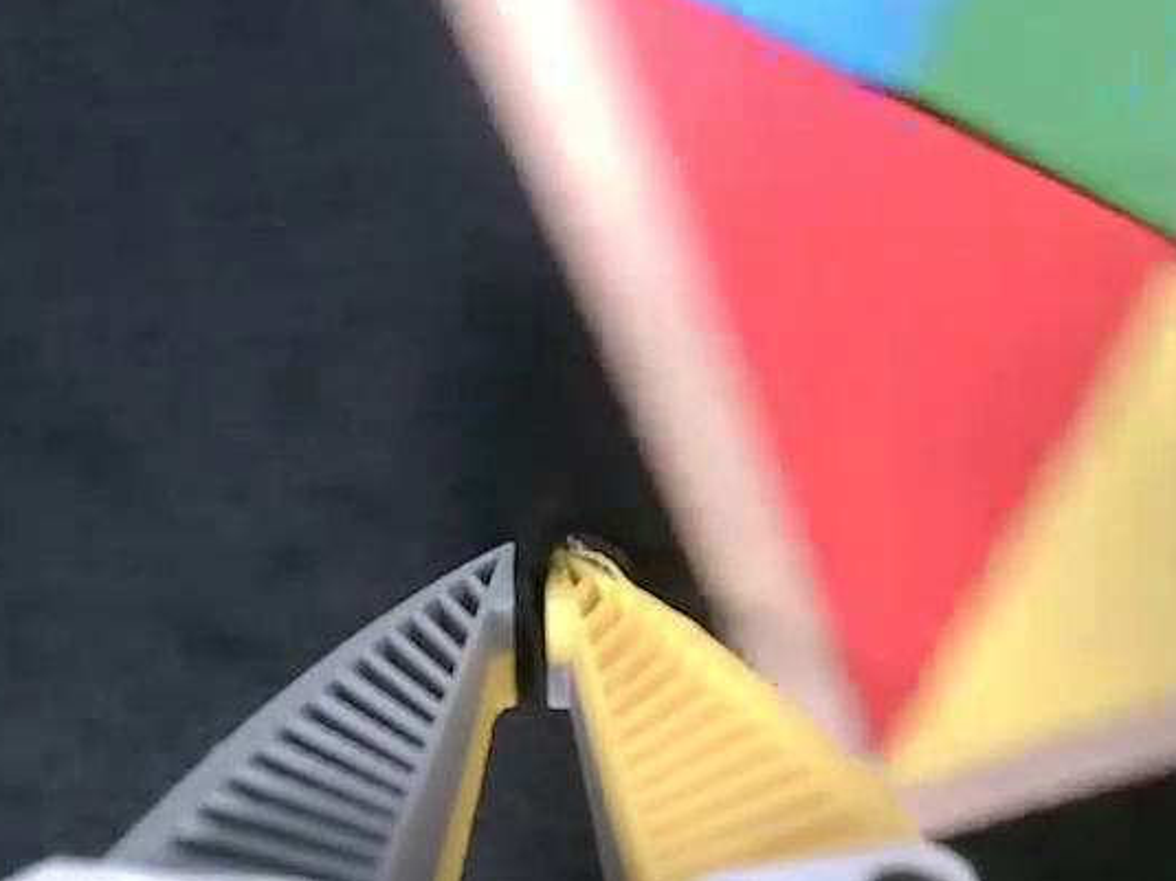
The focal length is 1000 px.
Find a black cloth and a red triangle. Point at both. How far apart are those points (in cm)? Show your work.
Black cloth: at (247, 361), depth ~ 11.2 cm
Red triangle: at (926, 299), depth ~ 11.0 cm
Gap across the image ~ 7.6 cm
Depth gap = 11.2 - 11.0 = 0.2 cm
Total distance = sqrt(gap across the image**2 + depth gap**2) = sqrt(7.6**2 + 0.2**2) = 7.6 cm
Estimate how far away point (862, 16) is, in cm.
10.1
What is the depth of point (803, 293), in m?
0.109
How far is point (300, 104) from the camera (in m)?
0.104
